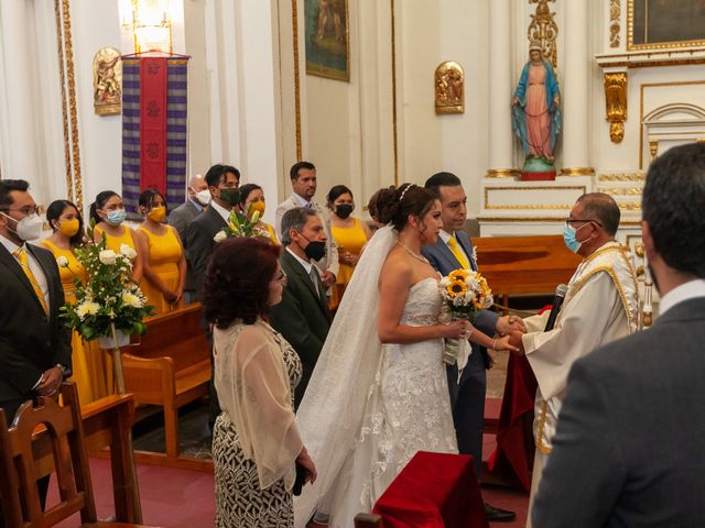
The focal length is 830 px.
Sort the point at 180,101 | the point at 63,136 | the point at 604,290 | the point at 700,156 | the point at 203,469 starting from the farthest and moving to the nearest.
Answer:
1. the point at 63,136
2. the point at 180,101
3. the point at 203,469
4. the point at 604,290
5. the point at 700,156

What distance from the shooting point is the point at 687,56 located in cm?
1079

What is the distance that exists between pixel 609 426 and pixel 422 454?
1896mm

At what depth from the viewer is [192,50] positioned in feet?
26.8

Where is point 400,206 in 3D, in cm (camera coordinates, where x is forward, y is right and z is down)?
(393, 23, -27)

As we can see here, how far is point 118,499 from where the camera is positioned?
3.62 meters

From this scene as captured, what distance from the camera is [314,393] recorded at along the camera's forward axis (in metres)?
4.25

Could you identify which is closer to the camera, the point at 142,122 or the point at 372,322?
the point at 372,322

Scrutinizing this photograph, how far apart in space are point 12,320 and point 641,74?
952cm

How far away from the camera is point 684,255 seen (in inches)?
51.6

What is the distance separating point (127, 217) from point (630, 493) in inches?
305

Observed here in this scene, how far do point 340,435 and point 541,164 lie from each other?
8.11 m

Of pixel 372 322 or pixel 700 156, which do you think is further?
pixel 372 322

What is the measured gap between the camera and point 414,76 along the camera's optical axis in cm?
1232

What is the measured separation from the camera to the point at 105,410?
3.74 meters

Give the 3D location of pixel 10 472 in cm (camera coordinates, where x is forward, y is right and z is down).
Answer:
(279, -115, 70)

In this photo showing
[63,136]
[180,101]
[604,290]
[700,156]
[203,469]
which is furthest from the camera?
[63,136]

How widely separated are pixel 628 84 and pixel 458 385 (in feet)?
27.2

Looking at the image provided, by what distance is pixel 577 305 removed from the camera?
138 inches

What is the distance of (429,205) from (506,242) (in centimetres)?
608

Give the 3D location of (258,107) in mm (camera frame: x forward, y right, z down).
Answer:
(8719, -992, -1653)

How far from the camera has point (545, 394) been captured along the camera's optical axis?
142 inches

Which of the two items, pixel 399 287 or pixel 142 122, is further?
pixel 142 122
